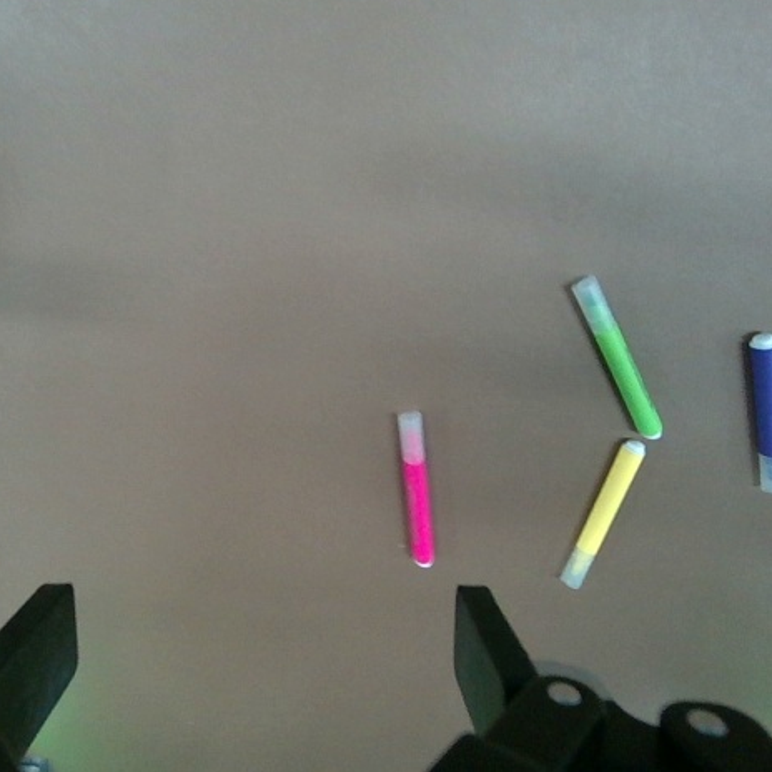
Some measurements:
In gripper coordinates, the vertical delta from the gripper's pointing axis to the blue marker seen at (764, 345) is 6.4 cm up.
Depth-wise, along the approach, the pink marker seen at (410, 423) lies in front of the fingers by 28.0 cm.
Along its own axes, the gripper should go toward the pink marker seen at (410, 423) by 8.1 cm to the right and 0.9 cm up.
